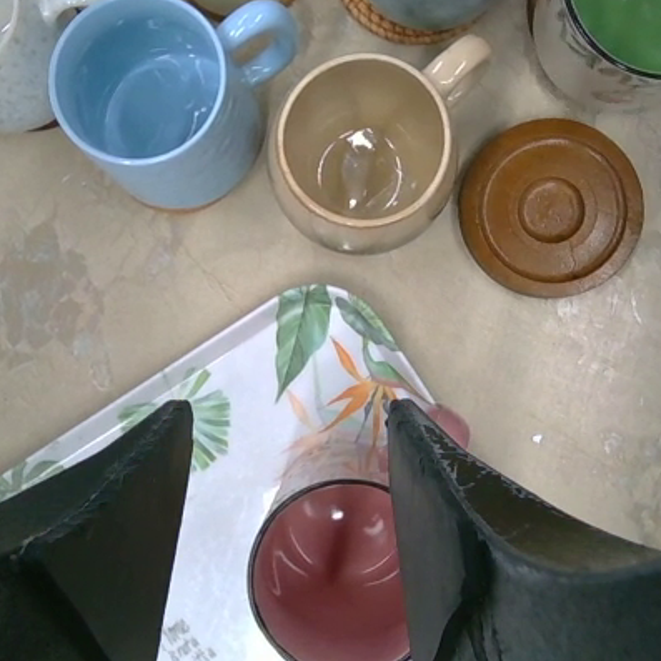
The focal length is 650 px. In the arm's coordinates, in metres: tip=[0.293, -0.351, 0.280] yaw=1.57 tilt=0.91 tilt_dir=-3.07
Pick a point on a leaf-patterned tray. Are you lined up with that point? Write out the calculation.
Leaf-patterned tray: at (310, 363)
Going straight down, the gripper lands at: (342, 380)
Error right in the image ≈ -0.020 m
Error up in the image ≈ 0.010 m
Image right, in the arm's axes = (cos(yaw), sin(yaw)) = (cos(1.57), sin(1.57)) = (0.001, 1.000)
Image up, in the arm's axes = (-sin(yaw), cos(yaw)) = (-1.000, 0.001)
Move = error right × image right + error up × image up = -0.020 × (0.001, 1.000) + 0.010 × (-1.000, 0.001) = (-0.010, -0.020) m
Goal = tip + move = (0.293, -0.351) + (-0.010, -0.020) = (0.283, -0.371) m
Distance to move = √((-0.010)² + (-0.020)²) = 0.022 m
Lined up (within 0.02 m)? 0.022 ≥ 0.02, so no
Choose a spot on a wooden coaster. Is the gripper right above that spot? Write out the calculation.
Wooden coaster: at (355, 2)
Going straight down, the gripper lands at: (342, 380)
Error right in the image ≈ 0.008 m
Error up in the image ≈ 0.237 m
Image right, in the arm's axes = (cos(yaw), sin(yaw)) = (cos(1.57), sin(1.57)) = (0.001, 1.000)
Image up, in the arm's axes = (-sin(yaw), cos(yaw)) = (-1.000, 0.001)
Move = error right × image right + error up × image up = 0.008 × (0.001, 1.000) + 0.237 × (-1.000, 0.001) = (-0.237, 0.008) m
Goal = tip + move = (0.293, -0.351) + (-0.237, 0.008) = (0.056, -0.343) m
Distance to move = √((-0.237)² + 0.008²) = 0.237 m
Lined up (within 0.02 m)? 0.237 ≥ 0.02, so no
